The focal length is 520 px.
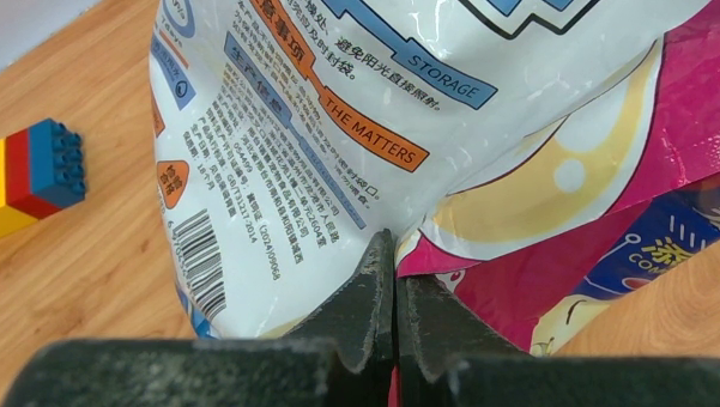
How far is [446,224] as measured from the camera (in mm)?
112

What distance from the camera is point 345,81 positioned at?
12.7 cm

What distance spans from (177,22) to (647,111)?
0.147 metres

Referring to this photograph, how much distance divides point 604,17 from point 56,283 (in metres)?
0.410

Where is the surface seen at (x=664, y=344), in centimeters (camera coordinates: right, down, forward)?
(16.6, 7.7, 27.2)

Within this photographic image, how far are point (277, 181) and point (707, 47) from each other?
0.117 metres

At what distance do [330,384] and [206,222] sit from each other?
151mm

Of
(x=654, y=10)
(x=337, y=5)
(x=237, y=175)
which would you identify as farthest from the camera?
(x=237, y=175)

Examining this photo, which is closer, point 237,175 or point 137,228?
point 237,175

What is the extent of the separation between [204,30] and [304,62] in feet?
0.165

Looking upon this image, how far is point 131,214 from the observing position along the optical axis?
15.79 inches

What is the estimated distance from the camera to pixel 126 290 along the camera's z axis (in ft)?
1.235

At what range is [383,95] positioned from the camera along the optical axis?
0.123 metres

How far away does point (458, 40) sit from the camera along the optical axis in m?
0.108

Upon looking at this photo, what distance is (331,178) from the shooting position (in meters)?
0.146

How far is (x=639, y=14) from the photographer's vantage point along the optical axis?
9.4 centimetres

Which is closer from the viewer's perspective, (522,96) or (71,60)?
(522,96)

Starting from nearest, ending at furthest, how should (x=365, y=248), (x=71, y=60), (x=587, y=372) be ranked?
(x=587, y=372)
(x=365, y=248)
(x=71, y=60)

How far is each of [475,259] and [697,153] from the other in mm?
47

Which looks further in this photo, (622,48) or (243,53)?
(243,53)

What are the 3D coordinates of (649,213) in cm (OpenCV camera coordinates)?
(7.2, 0.3, 12.3)

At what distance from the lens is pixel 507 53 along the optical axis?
0.106 meters

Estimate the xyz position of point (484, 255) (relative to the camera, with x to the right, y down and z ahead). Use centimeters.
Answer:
(2.7, 1.1, 10.9)
